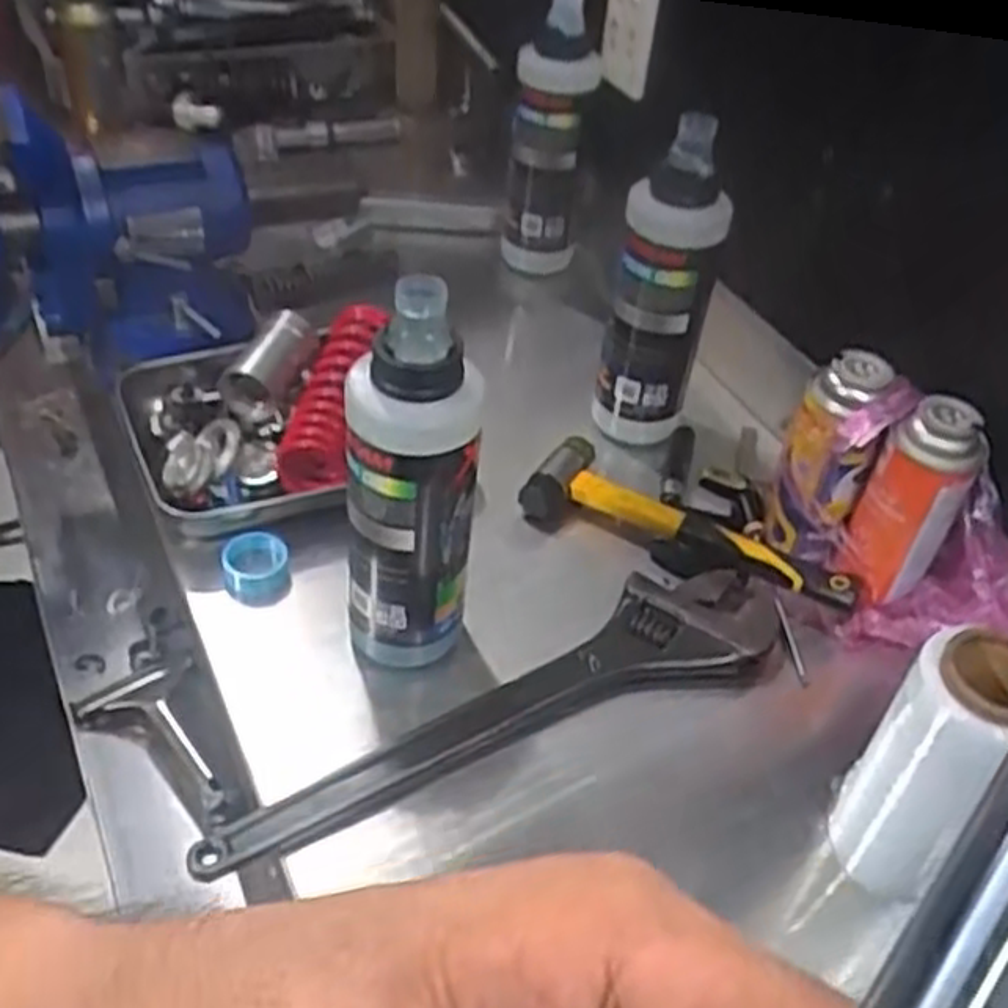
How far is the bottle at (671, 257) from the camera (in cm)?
85.9
